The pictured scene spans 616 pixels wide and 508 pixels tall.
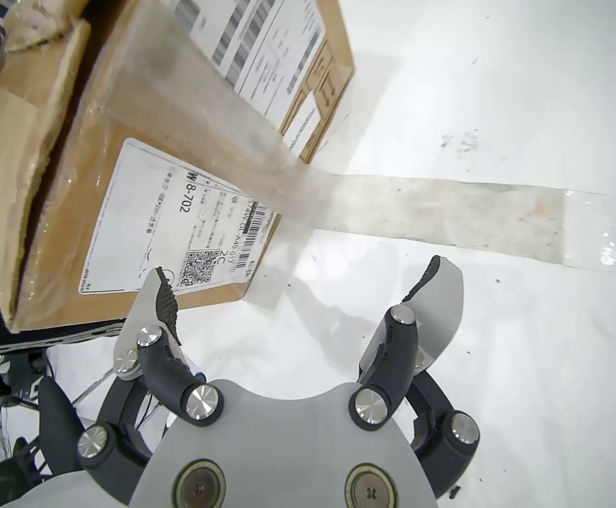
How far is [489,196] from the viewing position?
6.07 inches

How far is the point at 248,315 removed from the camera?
227 mm

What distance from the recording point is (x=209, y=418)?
0.054 metres

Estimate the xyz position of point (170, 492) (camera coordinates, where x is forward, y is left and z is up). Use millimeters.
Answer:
(44, 27, -49)

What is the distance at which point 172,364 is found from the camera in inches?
2.76

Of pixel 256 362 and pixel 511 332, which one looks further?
pixel 256 362

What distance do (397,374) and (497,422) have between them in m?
0.145

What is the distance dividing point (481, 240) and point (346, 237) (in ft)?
0.315

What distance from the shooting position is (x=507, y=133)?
0.498 feet

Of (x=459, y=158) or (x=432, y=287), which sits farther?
(x=459, y=158)

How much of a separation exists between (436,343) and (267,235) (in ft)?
0.546

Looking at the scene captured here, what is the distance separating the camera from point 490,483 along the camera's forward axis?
134mm

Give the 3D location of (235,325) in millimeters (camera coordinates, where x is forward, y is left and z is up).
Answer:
(232, 66, -77)

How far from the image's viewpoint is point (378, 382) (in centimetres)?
6.3

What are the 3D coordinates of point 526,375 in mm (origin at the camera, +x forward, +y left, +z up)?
(135, -142, -79)

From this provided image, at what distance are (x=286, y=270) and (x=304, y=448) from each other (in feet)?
0.548

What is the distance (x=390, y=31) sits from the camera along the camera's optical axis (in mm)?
195

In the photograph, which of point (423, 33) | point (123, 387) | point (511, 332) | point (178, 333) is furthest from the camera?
point (178, 333)

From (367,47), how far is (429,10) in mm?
60

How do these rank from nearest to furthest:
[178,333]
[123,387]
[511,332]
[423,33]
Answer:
[123,387] → [511,332] → [423,33] → [178,333]

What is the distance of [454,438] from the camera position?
0.064 metres

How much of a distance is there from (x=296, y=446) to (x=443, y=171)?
0.190 metres

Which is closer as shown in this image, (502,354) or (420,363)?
(420,363)
